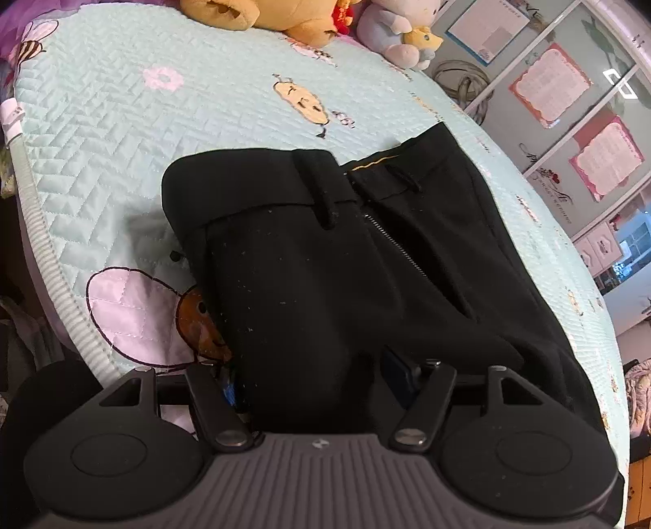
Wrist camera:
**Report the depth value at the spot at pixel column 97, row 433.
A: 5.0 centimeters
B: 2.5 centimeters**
A: 5.0 centimeters

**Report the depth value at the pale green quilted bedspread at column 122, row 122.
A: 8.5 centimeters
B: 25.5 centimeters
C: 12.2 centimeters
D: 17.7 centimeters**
D: 17.7 centimeters

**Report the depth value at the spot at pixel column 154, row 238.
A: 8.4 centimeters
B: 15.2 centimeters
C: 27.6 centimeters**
B: 15.2 centimeters

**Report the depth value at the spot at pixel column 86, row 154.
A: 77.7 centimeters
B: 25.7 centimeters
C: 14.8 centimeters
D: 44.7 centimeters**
C: 14.8 centimeters

